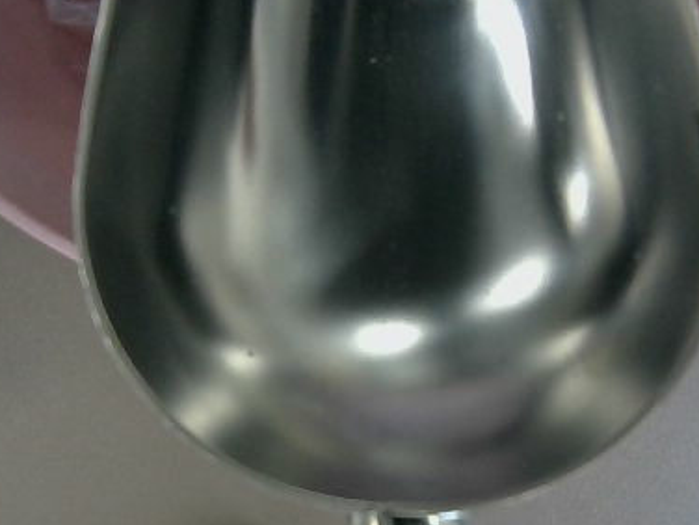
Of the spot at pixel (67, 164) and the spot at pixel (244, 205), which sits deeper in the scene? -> the spot at pixel (67, 164)
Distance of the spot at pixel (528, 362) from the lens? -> 12.1 centimeters
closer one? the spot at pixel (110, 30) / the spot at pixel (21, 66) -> the spot at pixel (110, 30)
